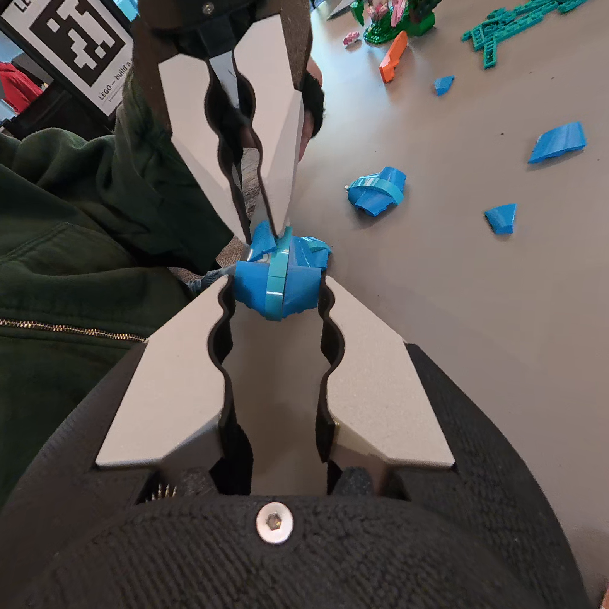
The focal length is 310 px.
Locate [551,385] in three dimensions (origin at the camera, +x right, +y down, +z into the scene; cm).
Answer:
(10.1, 3.3, 13.7)

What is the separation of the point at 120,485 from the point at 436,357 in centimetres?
15.0

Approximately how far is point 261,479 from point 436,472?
0.140 metres

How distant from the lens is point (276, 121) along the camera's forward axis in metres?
0.140

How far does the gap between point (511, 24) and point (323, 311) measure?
12.83 inches

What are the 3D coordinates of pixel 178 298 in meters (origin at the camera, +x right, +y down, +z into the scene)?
(-0.127, -0.006, 0.303)

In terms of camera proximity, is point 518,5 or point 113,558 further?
point 518,5

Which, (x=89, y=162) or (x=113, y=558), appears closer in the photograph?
(x=113, y=558)

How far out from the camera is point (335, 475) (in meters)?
0.156

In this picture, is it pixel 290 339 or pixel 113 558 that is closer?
pixel 113 558

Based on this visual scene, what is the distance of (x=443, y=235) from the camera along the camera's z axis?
204 mm

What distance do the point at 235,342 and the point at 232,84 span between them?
0.569 feet

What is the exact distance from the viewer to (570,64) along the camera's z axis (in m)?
0.226

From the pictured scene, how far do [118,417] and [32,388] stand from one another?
0.199m

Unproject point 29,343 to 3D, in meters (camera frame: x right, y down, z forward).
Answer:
(-0.199, 0.028, 0.209)

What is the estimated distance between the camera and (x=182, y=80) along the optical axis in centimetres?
14.9

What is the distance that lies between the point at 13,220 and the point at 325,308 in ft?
0.951

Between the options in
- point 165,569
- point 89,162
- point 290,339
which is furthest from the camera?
point 89,162

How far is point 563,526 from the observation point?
0.114 m

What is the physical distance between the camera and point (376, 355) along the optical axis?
3.58 inches

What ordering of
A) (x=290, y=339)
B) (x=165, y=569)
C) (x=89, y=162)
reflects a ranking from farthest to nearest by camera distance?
(x=89, y=162), (x=290, y=339), (x=165, y=569)

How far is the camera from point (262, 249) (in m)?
0.145

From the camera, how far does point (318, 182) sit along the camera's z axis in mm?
312
